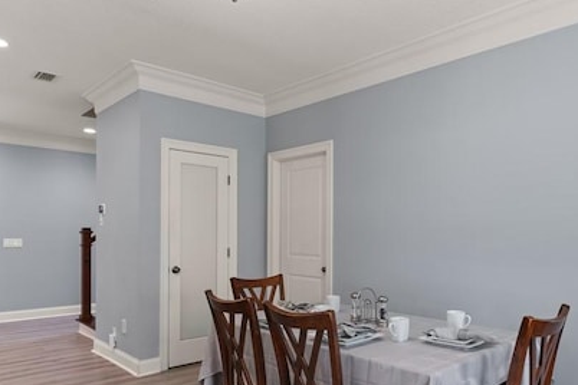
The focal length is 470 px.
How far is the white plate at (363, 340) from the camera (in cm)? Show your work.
Edge pixels: (339, 344), (383, 335)
True span ≈ 20.0 cm
Span in pixels = √((383 - 339)² + (344 - 335)²) = 45 px
Distance = focal length × true span / span in pixels = 470 × 20.0 / 45 = 208.9 cm
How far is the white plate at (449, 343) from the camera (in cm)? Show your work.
Edge pixels: (419, 340), (485, 344)
True span ≈ 28.9 cm
Span in pixels = √((485 - 419)² + (344 - 340)²) = 66 px
Distance = focal length × true span / span in pixels = 470 × 28.9 / 66 = 205.8 cm
